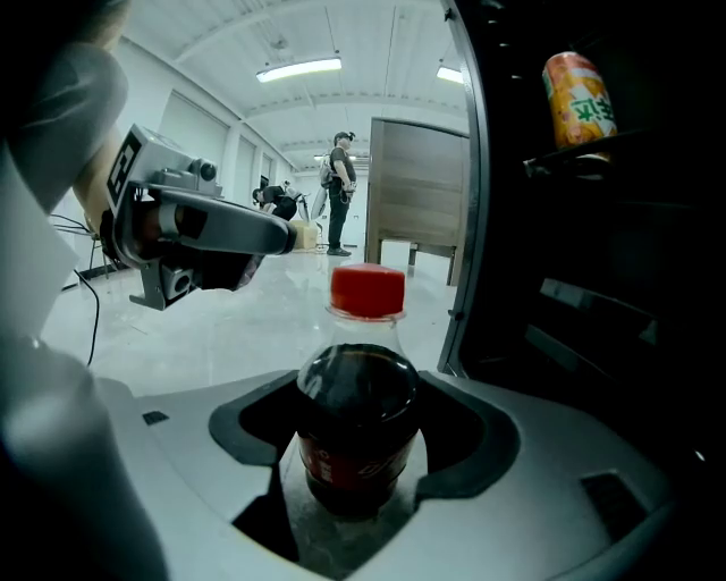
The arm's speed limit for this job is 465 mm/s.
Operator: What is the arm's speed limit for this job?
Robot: 465 mm/s
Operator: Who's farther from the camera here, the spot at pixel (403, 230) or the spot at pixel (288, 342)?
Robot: the spot at pixel (403, 230)
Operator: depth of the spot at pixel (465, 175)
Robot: 63.8 cm
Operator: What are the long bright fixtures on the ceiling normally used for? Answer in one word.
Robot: Lighting
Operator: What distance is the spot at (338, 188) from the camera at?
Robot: 197.6 cm
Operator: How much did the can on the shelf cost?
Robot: Can't tell from the photo
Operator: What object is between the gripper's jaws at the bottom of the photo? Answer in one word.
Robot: Bottle
